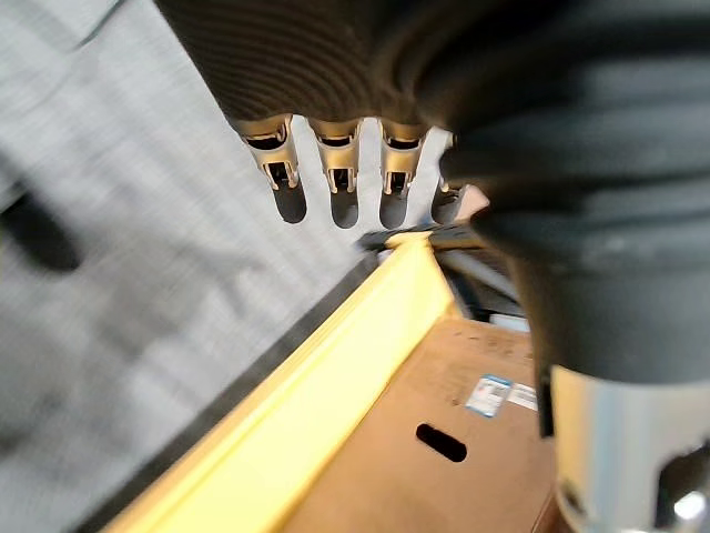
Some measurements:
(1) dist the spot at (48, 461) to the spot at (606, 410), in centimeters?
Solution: Somewhere around 68.5 centimeters.
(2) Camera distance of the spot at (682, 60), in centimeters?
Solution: Its depth is about 4.0 centimeters.
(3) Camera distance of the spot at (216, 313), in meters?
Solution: It's 0.604 meters away.
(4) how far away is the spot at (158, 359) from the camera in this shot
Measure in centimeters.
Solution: 55.0 centimeters or so.
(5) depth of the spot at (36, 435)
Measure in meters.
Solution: It's about 0.459 meters away.
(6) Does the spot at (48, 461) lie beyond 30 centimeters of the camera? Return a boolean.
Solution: True
